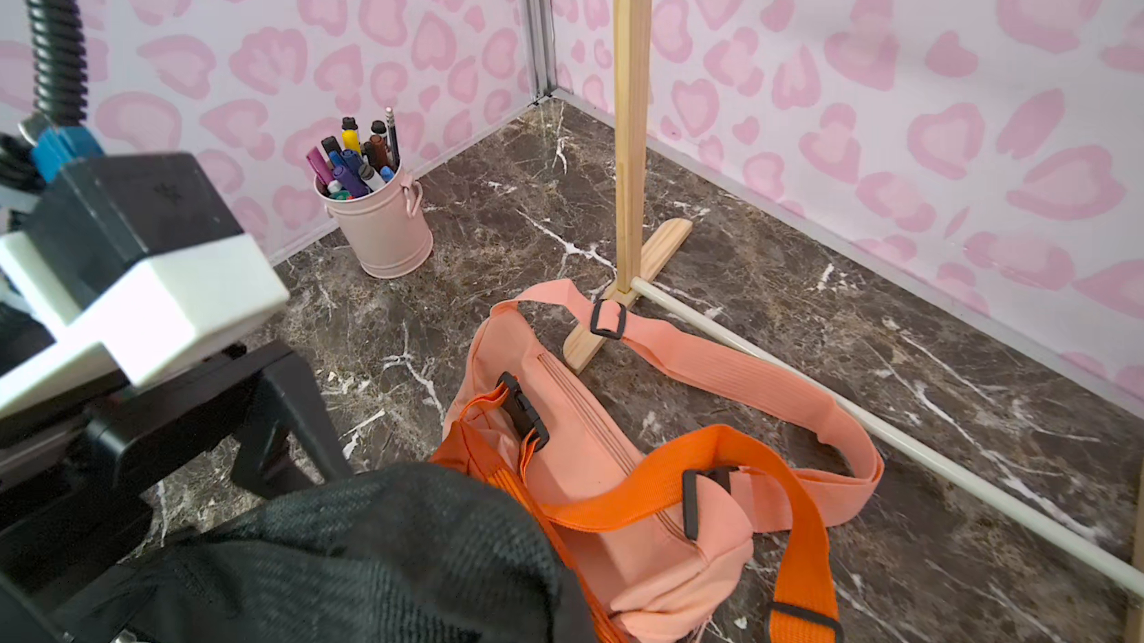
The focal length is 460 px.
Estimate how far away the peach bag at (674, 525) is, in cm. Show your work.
Physical span: about 29.5 cm
Endpoints: (445, 430), (834, 592)
Span in pixels = sqrt((834 - 445)^2 + (592 - 430)^2) = 421 px
Distance = focal length * physical span / span in pixels = 460 * 29.5 / 421 = 32.2 cm
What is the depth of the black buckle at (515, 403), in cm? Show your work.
Physical span: about 6.7 cm
Endpoints: (500, 375), (541, 448)
Span in pixels = sqrt((541 - 500)^2 + (448 - 375)^2) = 84 px
Distance = focal length * physical span / span in pixels = 460 * 6.7 / 84 = 36.7 cm
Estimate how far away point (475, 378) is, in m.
0.419
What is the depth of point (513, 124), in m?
0.716
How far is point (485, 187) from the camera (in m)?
0.635
